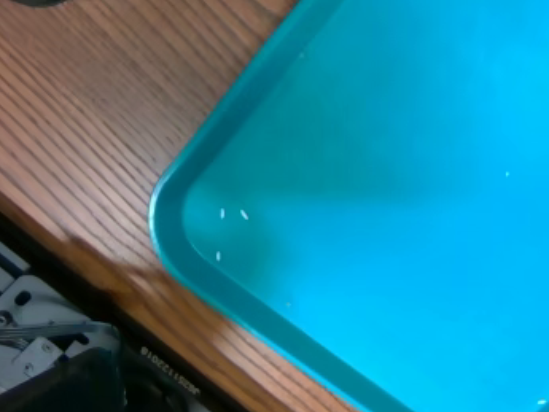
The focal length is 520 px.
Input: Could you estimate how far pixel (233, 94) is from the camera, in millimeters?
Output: 269
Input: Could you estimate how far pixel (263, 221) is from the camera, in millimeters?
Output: 305
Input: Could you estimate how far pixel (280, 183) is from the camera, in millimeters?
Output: 296
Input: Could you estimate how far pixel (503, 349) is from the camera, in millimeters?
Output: 313
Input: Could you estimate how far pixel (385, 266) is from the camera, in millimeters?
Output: 304
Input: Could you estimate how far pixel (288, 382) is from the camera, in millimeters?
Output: 346
